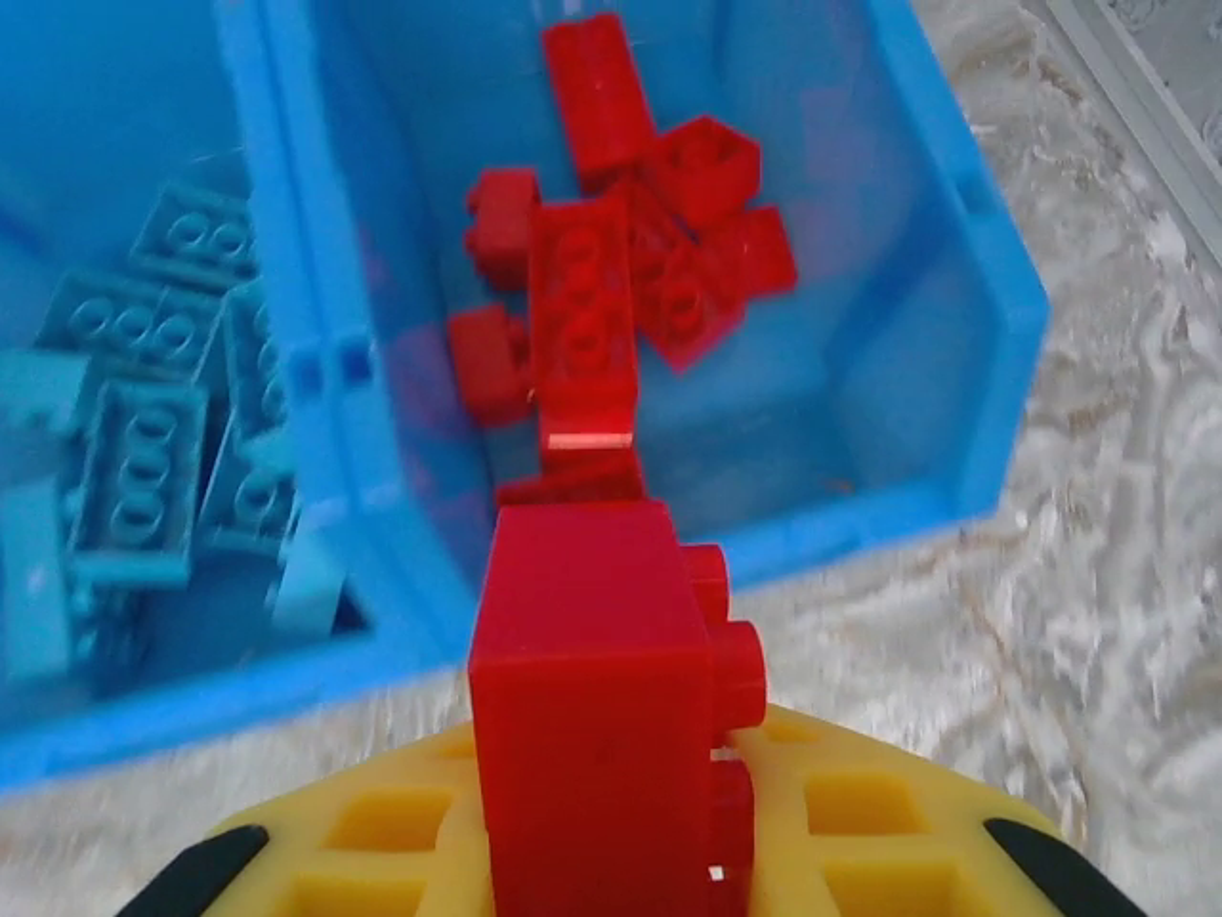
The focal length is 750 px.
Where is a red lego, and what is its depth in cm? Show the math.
Pixel: (592, 67)
Opposite edges: (561, 113), (639, 89)
Size in pixels = √((639 - 561)² + (113 - 89)²) = 82 px
True size ≈ 3.1 cm
Distance from the camera = focal length × true size / size in pixels = 750 × 3.1 / 82 = 28.4 cm
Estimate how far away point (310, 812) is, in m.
0.065
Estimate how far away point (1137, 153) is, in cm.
29.1
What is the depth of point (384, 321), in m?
0.174
